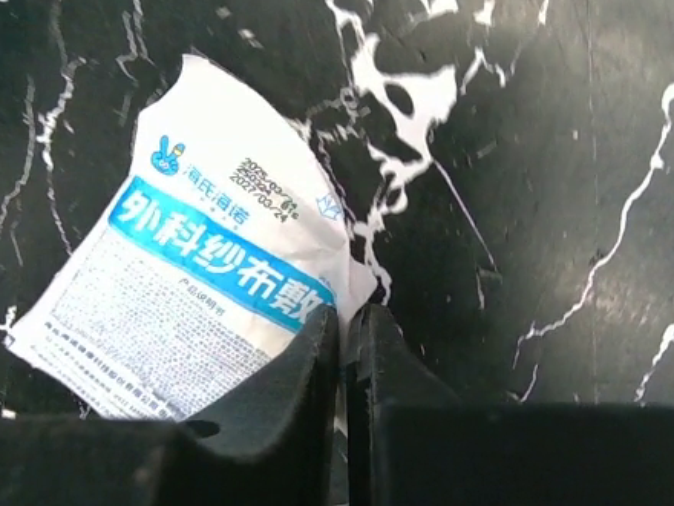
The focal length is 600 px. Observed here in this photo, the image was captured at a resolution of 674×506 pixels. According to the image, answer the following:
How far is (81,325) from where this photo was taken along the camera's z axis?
0.557 ft

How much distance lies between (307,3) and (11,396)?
163 millimetres

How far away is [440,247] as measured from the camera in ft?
0.53

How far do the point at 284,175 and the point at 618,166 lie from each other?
8.1 centimetres

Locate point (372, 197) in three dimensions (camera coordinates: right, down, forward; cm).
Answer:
(1.0, -1.5, 16.0)

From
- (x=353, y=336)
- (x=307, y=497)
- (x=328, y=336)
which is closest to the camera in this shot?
(x=307, y=497)

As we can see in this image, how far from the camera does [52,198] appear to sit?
184mm

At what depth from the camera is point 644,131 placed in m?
0.14

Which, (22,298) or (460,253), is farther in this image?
(22,298)

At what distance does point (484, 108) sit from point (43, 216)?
0.13m

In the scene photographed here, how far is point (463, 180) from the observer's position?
0.15m

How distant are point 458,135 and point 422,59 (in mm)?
21

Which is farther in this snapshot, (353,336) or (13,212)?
(13,212)

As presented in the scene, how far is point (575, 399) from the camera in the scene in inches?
6.42

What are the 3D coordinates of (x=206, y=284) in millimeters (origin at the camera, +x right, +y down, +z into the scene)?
(-33, 8, 155)

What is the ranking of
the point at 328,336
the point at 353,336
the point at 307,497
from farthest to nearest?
the point at 353,336
the point at 328,336
the point at 307,497

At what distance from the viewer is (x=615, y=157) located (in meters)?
0.14

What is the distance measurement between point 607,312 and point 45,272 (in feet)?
0.55

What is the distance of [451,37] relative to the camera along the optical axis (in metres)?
0.14

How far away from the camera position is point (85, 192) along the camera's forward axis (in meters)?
0.18

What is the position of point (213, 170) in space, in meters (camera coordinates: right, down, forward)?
(-0.029, -0.019, 0.144)

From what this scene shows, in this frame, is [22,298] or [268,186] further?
[22,298]

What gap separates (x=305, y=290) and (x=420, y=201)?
3.8 cm
